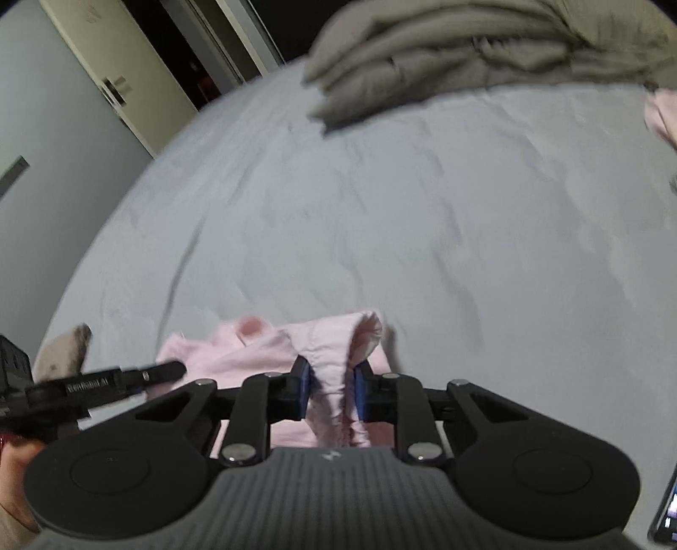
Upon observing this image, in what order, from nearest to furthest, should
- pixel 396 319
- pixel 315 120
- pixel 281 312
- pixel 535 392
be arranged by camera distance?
pixel 535 392, pixel 396 319, pixel 281 312, pixel 315 120

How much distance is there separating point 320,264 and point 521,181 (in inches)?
9.29

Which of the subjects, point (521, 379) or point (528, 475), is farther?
point (521, 379)

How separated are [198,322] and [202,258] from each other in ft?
0.382

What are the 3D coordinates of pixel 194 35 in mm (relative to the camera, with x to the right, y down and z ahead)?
(-1532, -2735, 2380)

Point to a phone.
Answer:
(669, 508)

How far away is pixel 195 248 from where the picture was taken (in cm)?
44.3

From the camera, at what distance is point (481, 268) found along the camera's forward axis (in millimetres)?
246

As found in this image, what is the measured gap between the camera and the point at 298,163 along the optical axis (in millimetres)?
482

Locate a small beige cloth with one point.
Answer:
(64, 347)

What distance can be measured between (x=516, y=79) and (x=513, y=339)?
1.574ft

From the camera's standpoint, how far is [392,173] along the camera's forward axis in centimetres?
37.1

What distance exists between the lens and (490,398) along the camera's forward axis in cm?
7.9

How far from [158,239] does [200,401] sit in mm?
563

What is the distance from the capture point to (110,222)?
84.3 cm

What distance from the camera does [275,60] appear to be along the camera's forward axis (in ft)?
6.228

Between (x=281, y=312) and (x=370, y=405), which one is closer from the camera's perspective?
(x=370, y=405)

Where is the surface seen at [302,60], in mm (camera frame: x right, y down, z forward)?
(-148, -1018, 1160)

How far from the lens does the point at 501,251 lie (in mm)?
248
